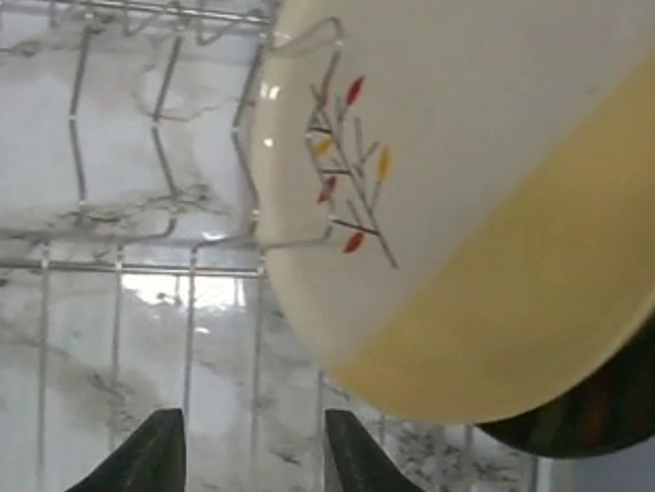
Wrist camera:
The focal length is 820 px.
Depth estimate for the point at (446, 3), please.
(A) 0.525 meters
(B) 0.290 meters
(B) 0.290 meters
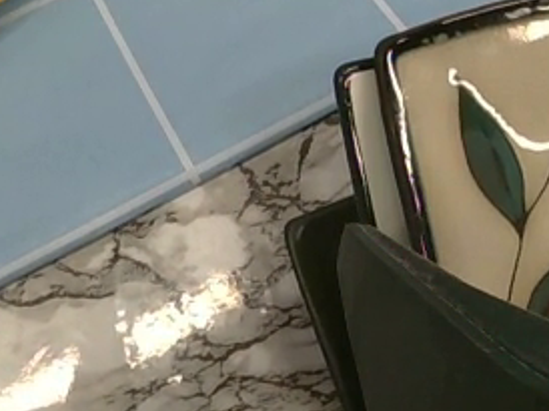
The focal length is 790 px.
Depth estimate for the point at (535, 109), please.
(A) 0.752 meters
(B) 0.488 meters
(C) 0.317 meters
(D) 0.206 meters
(D) 0.206 meters
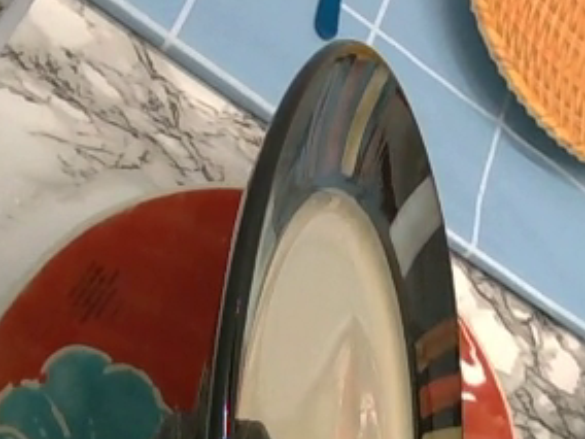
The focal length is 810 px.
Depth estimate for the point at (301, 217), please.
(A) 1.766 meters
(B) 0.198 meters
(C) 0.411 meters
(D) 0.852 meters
(B) 0.198 meters
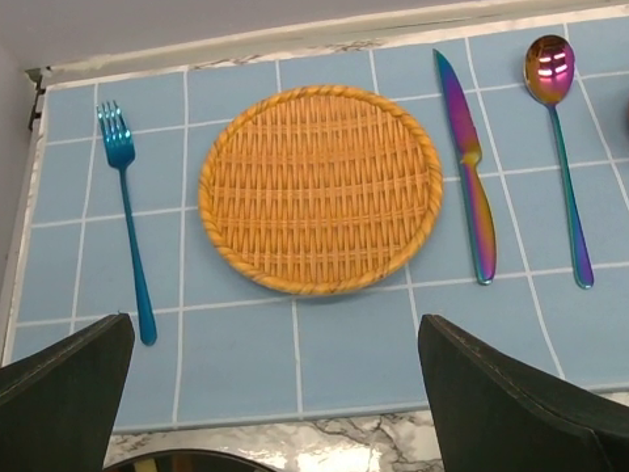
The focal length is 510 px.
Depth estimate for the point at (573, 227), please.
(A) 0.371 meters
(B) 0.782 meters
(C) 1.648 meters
(A) 0.371 meters
